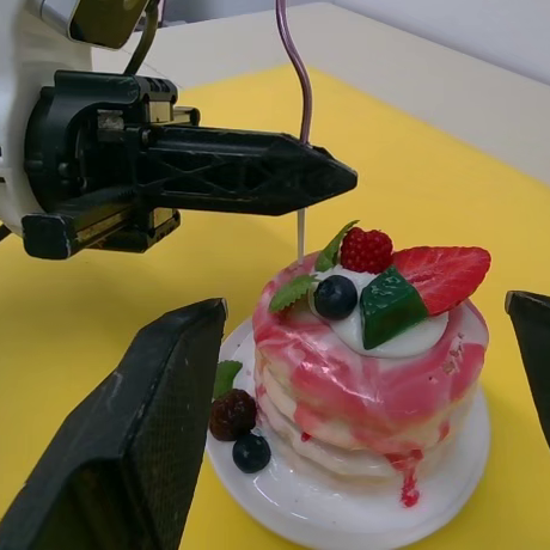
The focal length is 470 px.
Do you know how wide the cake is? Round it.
Approximately 8 cm
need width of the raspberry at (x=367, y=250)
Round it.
Approximately 2 cm
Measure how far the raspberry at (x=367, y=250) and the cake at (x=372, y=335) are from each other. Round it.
Approximately 3 cm
